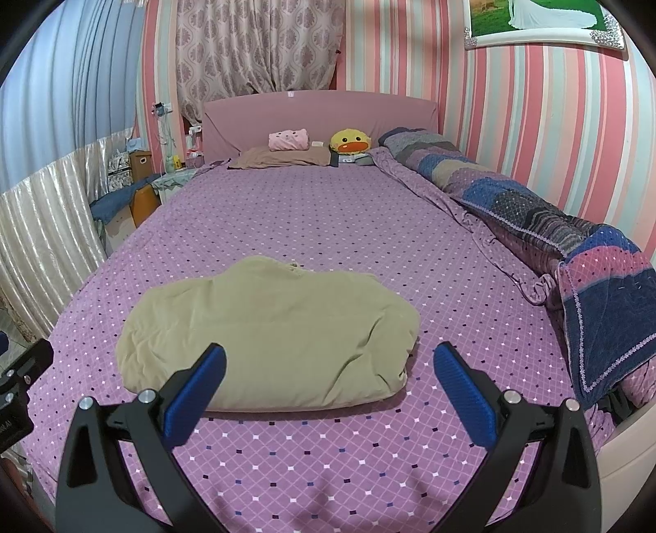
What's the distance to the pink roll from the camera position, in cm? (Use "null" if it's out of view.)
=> 164.4 cm
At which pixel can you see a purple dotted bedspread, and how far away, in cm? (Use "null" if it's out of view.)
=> (312, 213), 93.8 cm
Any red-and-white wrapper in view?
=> no
